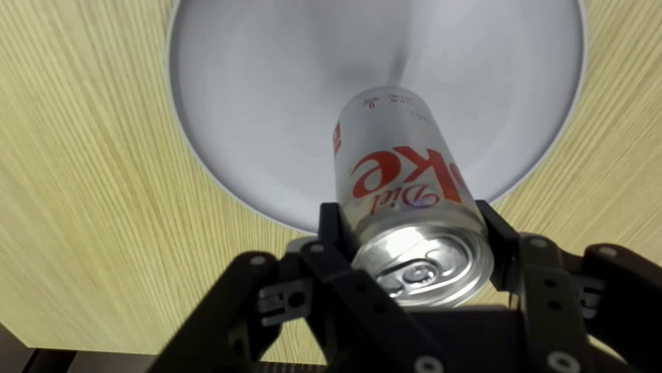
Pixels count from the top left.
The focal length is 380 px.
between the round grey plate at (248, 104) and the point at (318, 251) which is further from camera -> round grey plate at (248, 104)
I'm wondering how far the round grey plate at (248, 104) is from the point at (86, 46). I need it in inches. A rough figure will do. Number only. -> 4
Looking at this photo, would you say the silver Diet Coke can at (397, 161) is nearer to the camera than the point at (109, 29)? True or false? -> True.
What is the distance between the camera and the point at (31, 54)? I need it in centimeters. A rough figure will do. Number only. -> 25
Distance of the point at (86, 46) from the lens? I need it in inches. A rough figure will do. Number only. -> 10
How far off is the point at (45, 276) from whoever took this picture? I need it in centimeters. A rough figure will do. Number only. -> 44
